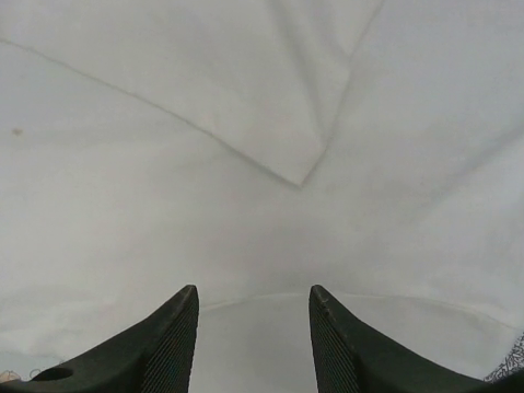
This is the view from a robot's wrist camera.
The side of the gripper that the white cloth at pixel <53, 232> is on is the left.
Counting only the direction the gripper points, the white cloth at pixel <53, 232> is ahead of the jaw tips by 3 inches.
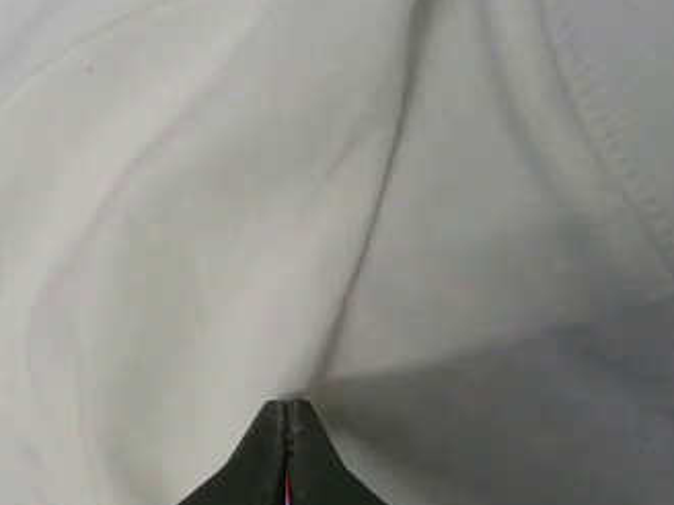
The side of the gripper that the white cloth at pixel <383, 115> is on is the right.
